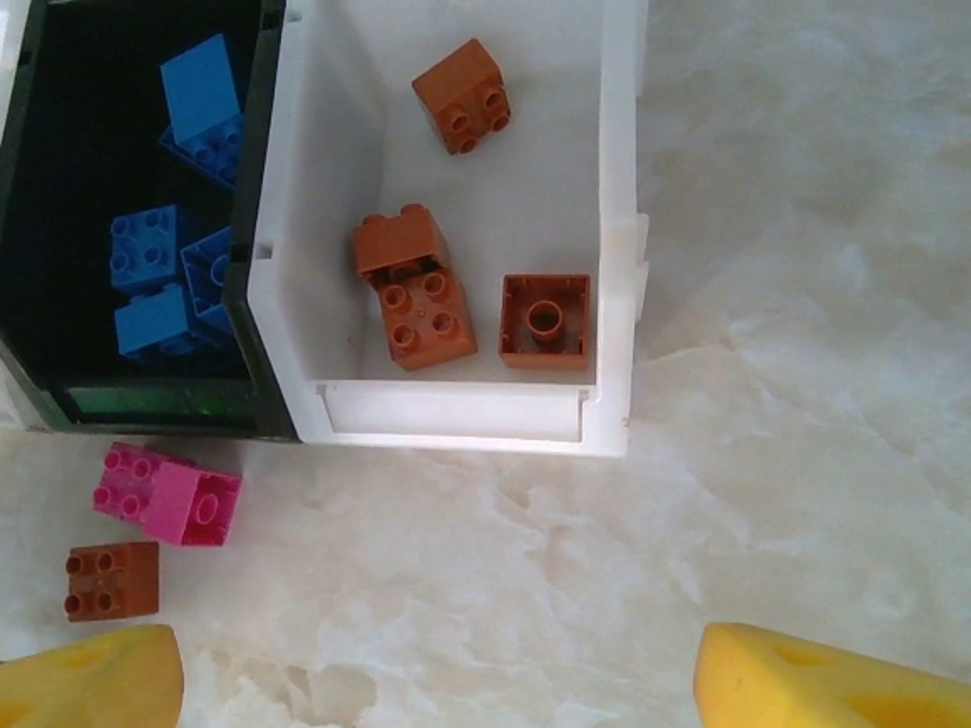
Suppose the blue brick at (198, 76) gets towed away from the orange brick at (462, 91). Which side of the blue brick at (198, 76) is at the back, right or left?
right
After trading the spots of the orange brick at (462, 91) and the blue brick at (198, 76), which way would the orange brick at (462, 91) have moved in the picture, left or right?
left
